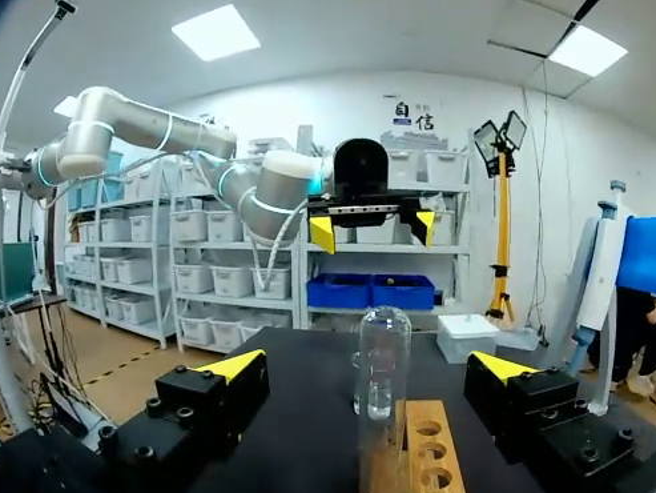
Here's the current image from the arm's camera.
How far does the camera sit from point (298, 385)? A rough figure will do.
=> 0.42 m.
If I'm looking through this camera, how far away is point (342, 381)? A rough figure will do.
=> 0.43 m.
Kindly provide the distance between point (298, 385) and point (237, 453). A rough figure will do.
=> 0.18 m.
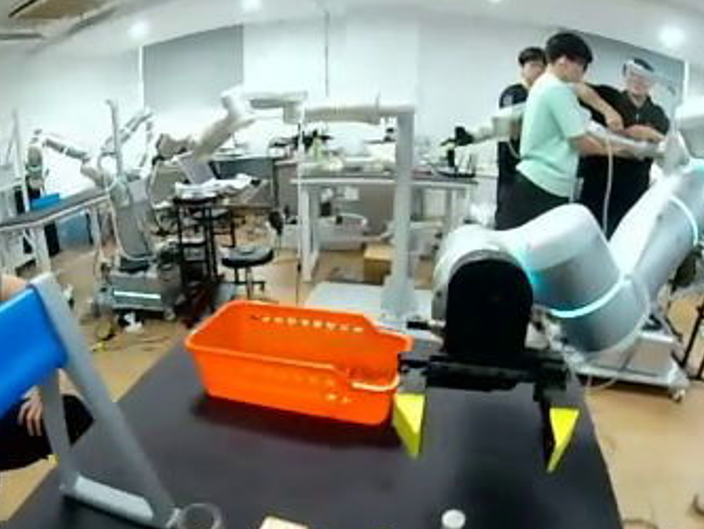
How far does the camera sit from point (134, 301)? A rough figure will do.
=> 2.57 m.
If I'm looking through this camera, how far away is point (641, 263)? A rough figure will do.
=> 0.47 m.
Kindly provide the distance between point (466, 28) and point (373, 276). A rough figure will do.
=> 3.47 m.
